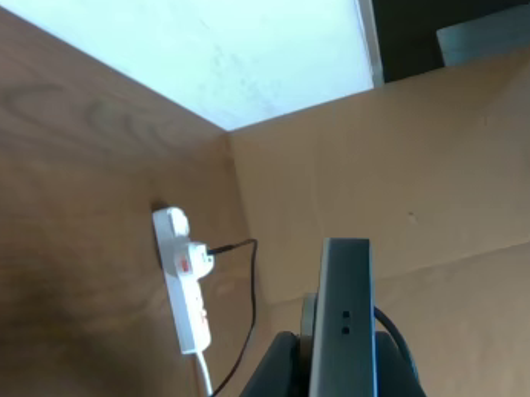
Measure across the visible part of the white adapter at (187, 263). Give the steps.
Actual size ≈ 20.5 cm
Opposite edges: (175, 207), (206, 346)
Apparent size = √((206 − 175)² + (346 − 207)²) = 142 px
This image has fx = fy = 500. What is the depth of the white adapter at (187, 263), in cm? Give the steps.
Depth = focal length × actual size / apparent size = 500 × 20.5 / 142 = 72.2 cm
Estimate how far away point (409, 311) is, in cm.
103.3
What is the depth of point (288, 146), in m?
1.12
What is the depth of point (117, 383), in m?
0.54
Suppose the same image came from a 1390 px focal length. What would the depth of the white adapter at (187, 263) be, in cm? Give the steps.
Depth = focal length × actual size / apparent size = 1390 × 20.5 / 142 = 200.7 cm
